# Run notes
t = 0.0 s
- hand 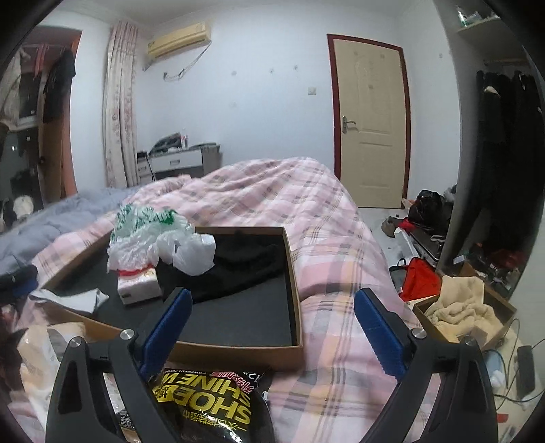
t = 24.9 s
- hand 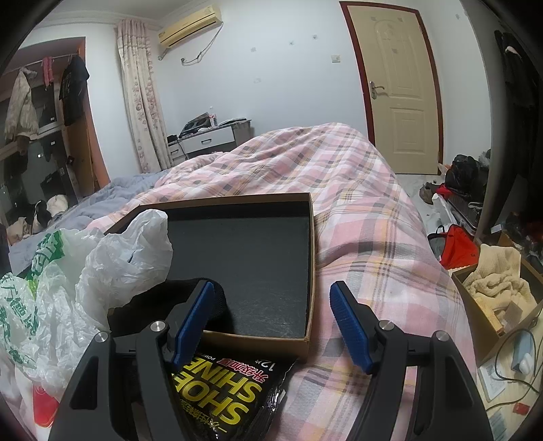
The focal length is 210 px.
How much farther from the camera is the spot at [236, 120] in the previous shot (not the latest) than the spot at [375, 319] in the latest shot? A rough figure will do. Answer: 185 cm
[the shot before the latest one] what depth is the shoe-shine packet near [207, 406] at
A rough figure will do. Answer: ~8 cm
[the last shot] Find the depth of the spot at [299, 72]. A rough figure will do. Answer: ~157 cm
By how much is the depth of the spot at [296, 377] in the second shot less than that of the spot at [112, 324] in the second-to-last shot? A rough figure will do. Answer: 6 cm
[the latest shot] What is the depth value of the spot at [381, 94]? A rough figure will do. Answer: ~148 cm
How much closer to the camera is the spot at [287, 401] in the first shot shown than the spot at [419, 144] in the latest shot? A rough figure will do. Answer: 151 cm
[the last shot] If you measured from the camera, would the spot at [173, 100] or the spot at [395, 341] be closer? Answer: The spot at [395, 341]
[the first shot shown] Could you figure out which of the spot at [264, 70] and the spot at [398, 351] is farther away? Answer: The spot at [264, 70]
